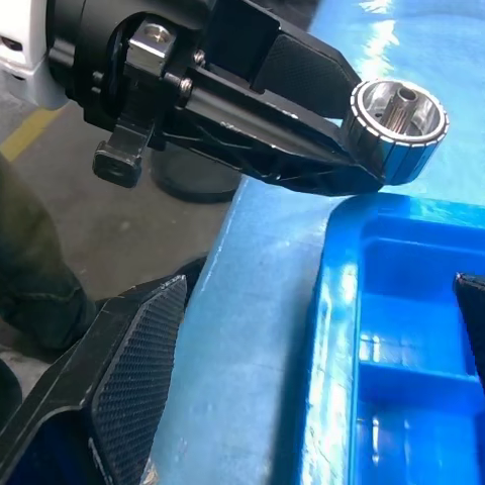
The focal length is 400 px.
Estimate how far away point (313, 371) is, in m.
0.11
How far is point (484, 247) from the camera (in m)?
0.15
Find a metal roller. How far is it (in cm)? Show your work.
Location: (396, 123)
Edges: (349, 99), (431, 154)
Apparent size = √((431 − 349)² + (154 − 99)²) = 99 px
Actual size ≈ 3.1 cm
Depth = focal length × actual size ÷ apparent size = 400 × 3.1 ÷ 99 = 12.5 cm
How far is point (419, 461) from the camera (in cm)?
16.0
